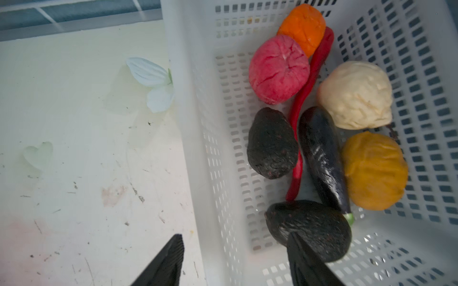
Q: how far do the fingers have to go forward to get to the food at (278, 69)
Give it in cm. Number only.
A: 13.0
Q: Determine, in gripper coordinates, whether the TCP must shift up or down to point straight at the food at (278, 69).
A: up
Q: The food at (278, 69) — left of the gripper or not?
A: no
